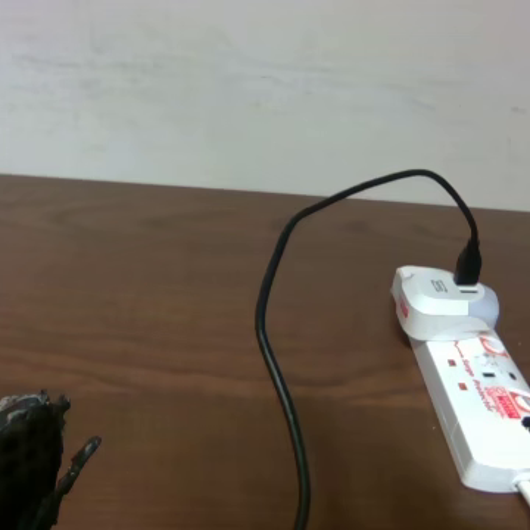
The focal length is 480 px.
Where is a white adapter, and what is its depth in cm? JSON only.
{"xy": [479, 390], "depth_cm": 30.9}
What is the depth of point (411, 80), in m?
0.552
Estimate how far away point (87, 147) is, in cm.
59.2
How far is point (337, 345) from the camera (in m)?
0.374
